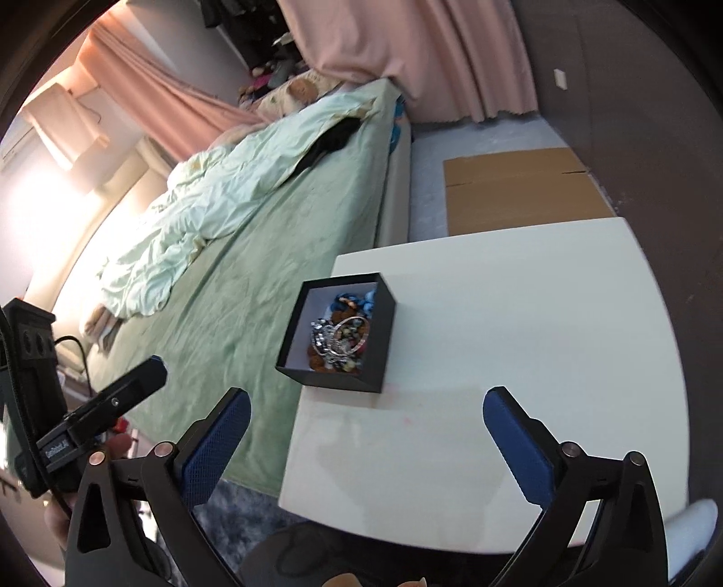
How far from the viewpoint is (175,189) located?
1.13 meters

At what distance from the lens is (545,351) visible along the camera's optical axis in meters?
0.23

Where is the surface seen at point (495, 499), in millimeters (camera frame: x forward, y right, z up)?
(179, 111, -162)

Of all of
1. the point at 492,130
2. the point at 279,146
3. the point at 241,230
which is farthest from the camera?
the point at 492,130

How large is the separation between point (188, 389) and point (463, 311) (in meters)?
0.48

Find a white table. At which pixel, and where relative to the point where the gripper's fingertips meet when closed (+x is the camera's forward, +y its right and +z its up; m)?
[519, 361], offset (0.108, 0.148, -0.012)

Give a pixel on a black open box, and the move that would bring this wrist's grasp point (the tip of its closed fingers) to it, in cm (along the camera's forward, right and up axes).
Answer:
[332,377], offset (13.3, -3.3, -2.7)

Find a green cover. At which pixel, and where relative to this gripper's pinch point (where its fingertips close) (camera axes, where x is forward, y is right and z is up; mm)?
(235, 280), offset (405, -271, 100)

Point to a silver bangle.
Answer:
(348,337)

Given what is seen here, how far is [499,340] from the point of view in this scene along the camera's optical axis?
0.26 m

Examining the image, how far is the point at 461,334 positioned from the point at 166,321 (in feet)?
2.40

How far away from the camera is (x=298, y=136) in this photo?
693mm

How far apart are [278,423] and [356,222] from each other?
1.278 ft

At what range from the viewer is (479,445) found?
0.703 ft

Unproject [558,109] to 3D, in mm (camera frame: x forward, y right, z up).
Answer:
(823, 932, 972)

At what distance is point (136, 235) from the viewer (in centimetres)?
96.1

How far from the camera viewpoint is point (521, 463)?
71mm

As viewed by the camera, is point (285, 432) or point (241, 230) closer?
point (285, 432)

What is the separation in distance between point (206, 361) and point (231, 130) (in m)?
1.69

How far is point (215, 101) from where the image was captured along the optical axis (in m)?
1.25

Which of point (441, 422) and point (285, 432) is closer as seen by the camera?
point (441, 422)
